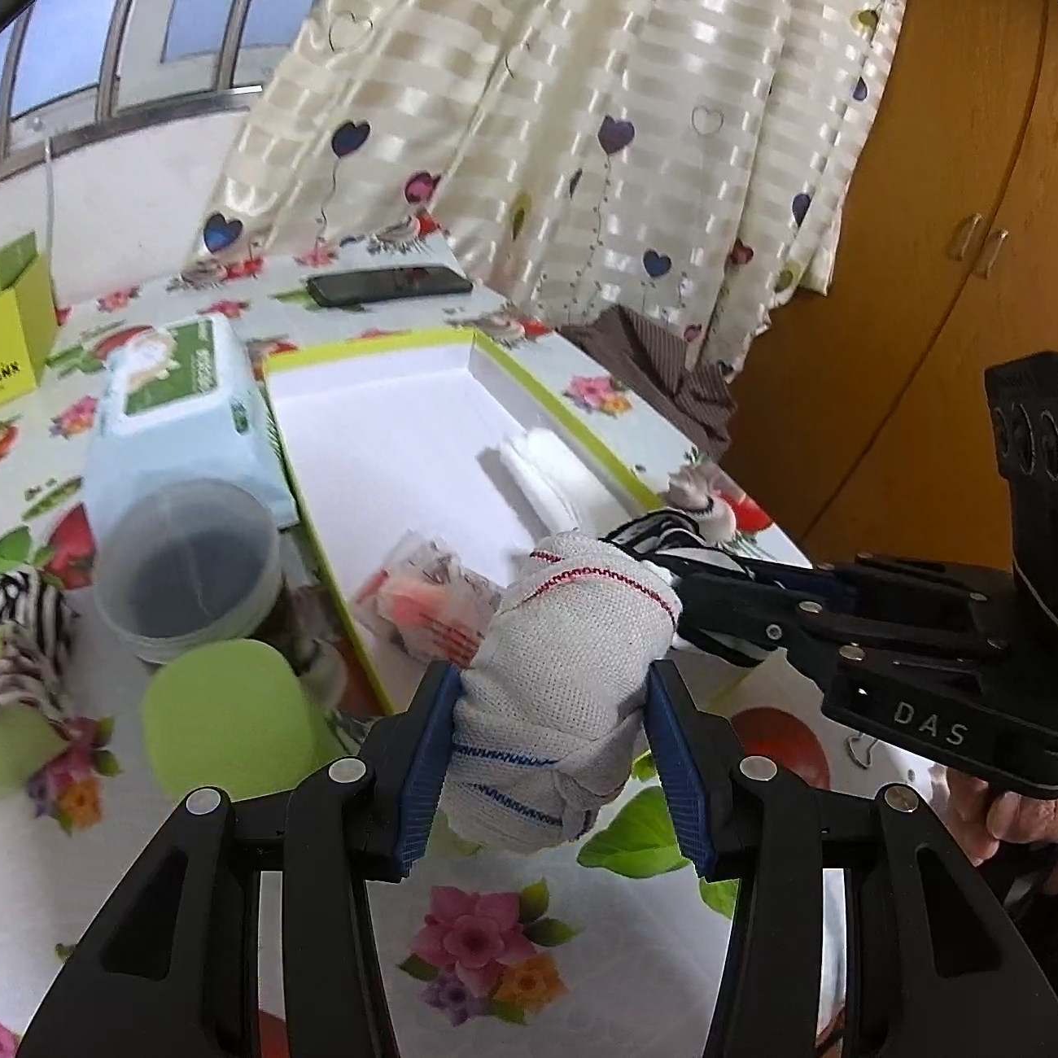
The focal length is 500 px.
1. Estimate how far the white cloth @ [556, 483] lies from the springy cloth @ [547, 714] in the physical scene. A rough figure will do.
~16 cm.
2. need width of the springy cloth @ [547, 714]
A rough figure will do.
~4 cm.
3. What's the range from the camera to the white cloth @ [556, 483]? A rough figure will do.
~25 cm.
